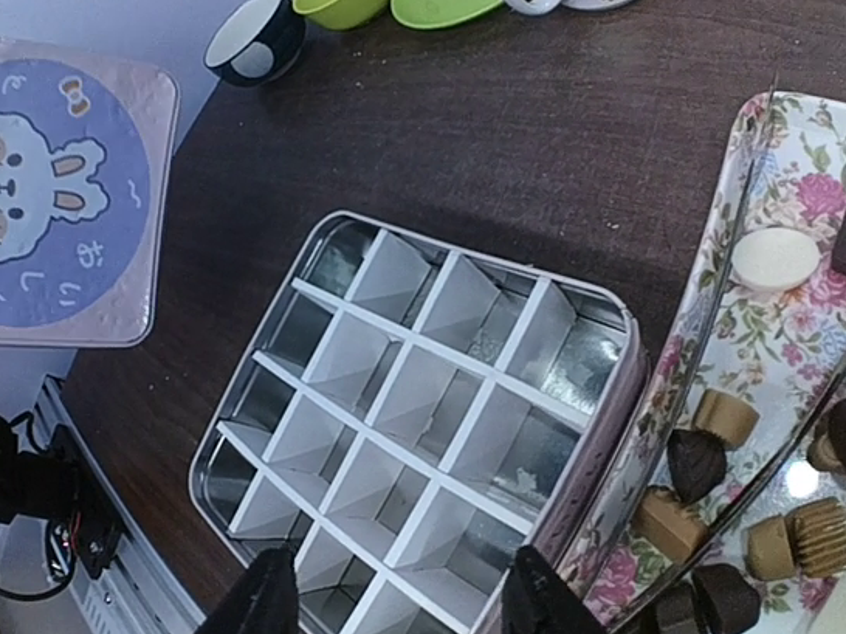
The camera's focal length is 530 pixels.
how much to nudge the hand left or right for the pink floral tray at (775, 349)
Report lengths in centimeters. 15.7 cm right
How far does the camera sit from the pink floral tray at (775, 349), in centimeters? 17.6 cm
